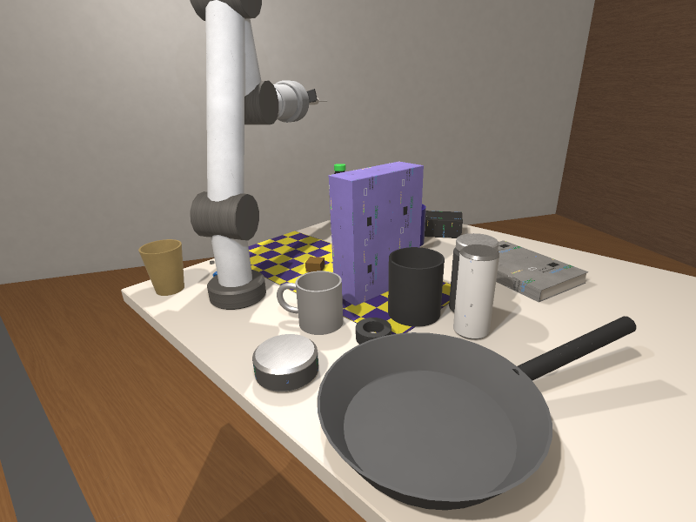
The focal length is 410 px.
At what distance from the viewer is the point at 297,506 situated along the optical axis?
1313 mm

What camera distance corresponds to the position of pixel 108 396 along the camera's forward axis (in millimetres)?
1810

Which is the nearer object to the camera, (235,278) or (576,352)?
(576,352)

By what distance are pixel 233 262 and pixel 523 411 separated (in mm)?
484

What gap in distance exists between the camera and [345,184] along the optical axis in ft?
2.049

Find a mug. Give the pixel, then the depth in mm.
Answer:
(415, 286), 607 mm

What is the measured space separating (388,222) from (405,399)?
307 mm

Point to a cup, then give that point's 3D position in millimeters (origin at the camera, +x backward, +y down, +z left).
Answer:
[164,265], at (-727, 9, 328)

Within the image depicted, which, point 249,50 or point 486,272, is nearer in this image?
point 486,272

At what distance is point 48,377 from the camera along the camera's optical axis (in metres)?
1.943

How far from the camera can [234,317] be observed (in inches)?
26.79

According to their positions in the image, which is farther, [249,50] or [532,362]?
[249,50]

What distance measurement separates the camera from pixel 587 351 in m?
0.486

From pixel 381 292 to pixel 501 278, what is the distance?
0.748 feet

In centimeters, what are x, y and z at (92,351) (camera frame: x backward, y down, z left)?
(-212.7, 47.1, 133.6)

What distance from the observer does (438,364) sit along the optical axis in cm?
53.3

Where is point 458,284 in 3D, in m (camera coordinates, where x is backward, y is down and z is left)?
(-0.589, 0.033, -0.160)

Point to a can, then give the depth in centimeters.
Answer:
(285, 363), 50.9 centimeters

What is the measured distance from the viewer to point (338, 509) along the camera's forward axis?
51.23 inches

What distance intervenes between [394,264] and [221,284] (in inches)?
12.18
